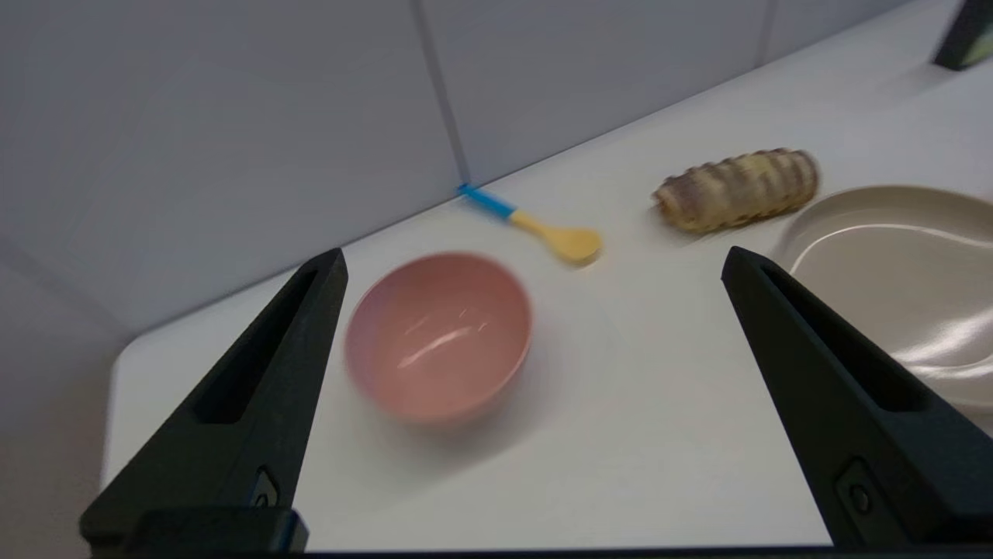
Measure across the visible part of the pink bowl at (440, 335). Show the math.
Physical size ~ 14.7 cm
Edge pixels: (377, 407), (500, 264)
Size in pixels = sqrt((500 - 377)**2 + (407 - 264)**2) = 189 px
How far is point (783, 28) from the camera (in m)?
0.617
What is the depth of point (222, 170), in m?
0.453
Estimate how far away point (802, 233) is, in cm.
44.4
